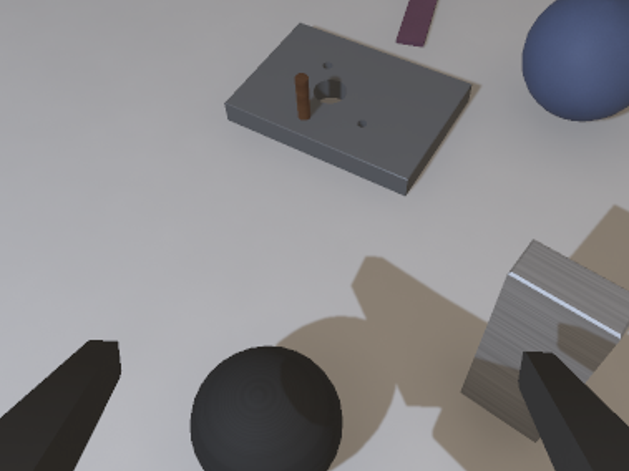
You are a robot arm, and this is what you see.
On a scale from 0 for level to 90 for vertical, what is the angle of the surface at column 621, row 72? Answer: About 64°
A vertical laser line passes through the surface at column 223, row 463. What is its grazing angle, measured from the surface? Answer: About 34°
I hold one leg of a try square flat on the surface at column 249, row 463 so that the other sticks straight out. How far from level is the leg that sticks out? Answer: About 42°
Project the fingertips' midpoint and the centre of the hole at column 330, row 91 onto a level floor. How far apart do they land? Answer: About 20.4 cm
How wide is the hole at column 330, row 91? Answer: About 1.9 cm
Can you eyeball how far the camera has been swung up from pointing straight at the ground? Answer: About 35°
